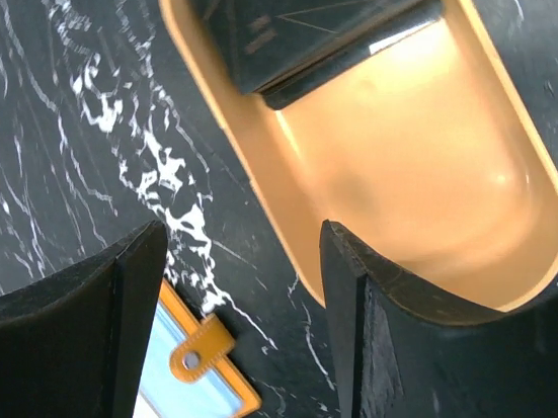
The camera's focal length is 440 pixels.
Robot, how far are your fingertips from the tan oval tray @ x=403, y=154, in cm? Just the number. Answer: 8.9
